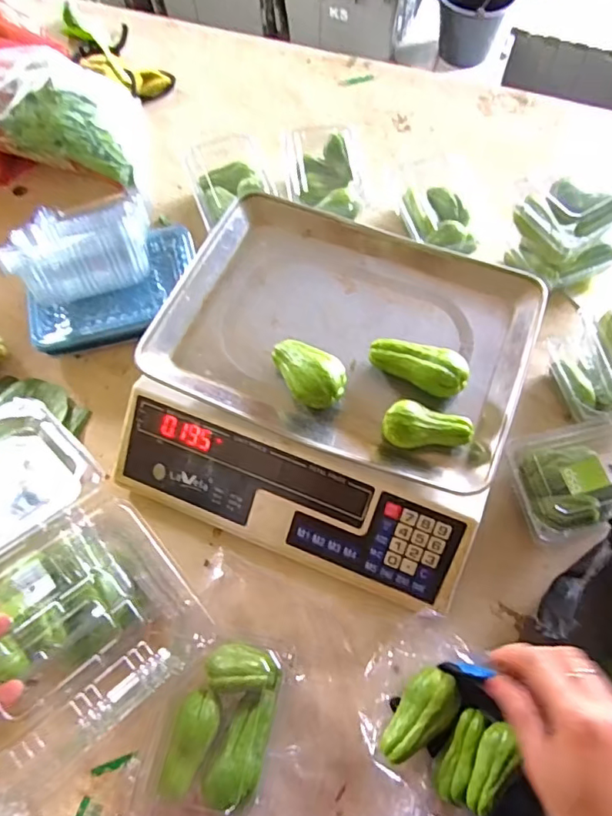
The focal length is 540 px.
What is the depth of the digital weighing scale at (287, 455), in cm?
52.0
